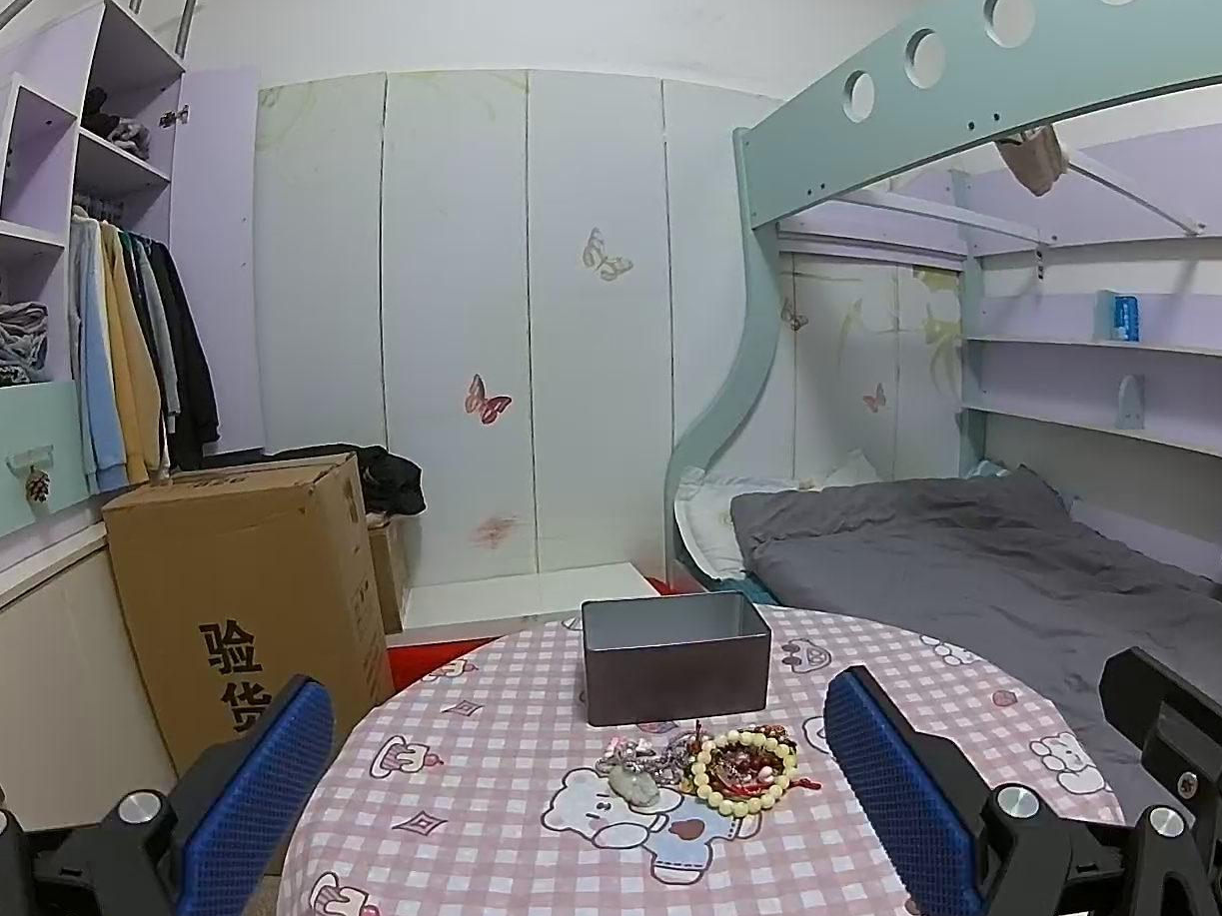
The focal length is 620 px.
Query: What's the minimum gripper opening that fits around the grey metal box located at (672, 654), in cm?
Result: Around 13.9 centimeters.
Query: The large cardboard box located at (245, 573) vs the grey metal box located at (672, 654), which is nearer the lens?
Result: The grey metal box.
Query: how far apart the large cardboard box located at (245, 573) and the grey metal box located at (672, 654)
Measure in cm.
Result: Around 76.1 centimeters.
